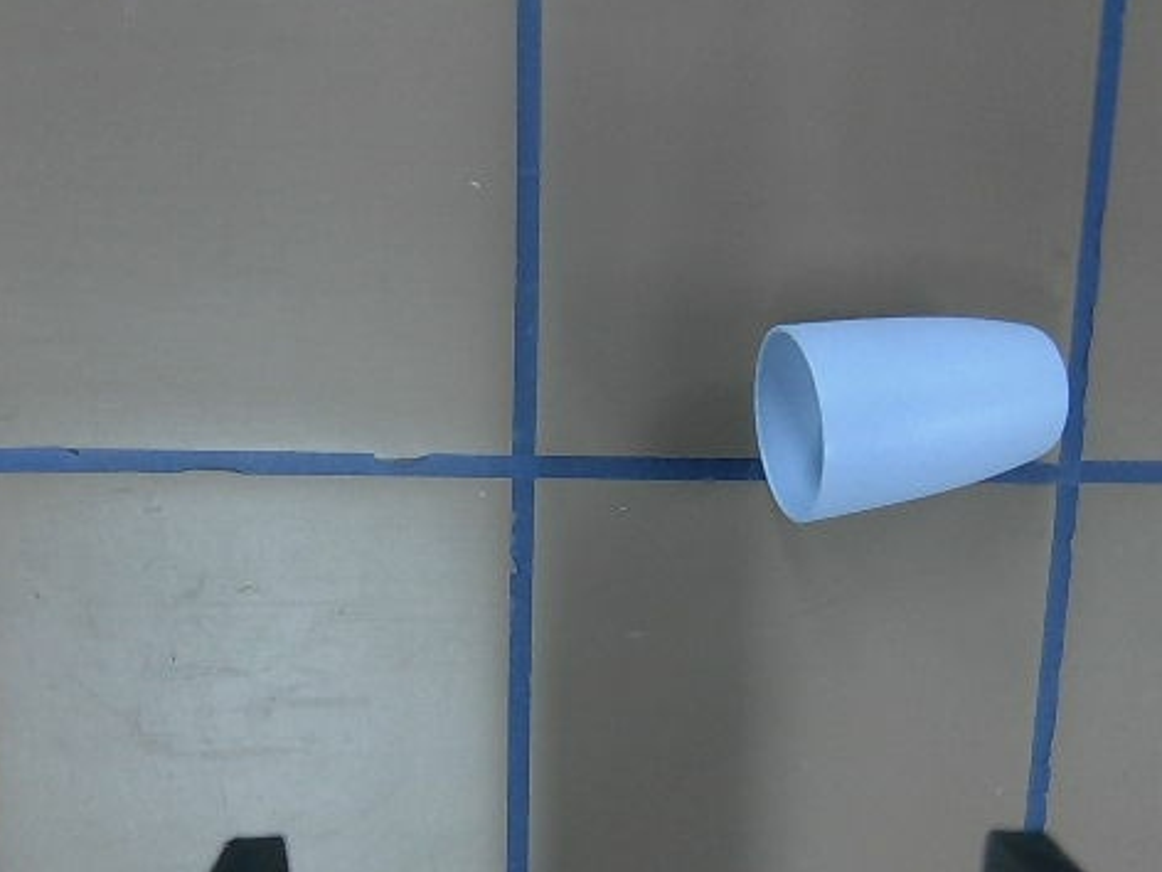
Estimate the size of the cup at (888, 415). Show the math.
True size ≈ 12.0 cm
Edges: (756, 426), (1068, 401)
Size in pixels = √((1068 − 756)² + (426 − 401)²) = 313 px
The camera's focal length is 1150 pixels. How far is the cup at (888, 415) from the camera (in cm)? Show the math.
Distance = focal length × true size / size in pixels = 1150 × 12.0 / 313 = 44.1 cm
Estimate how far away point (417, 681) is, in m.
0.505
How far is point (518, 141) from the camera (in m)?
0.469
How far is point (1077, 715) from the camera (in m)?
0.523
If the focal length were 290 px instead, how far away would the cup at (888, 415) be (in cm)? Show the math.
Distance = focal length × true size / size in pixels = 290 × 12.0 / 313 = 11.1 cm
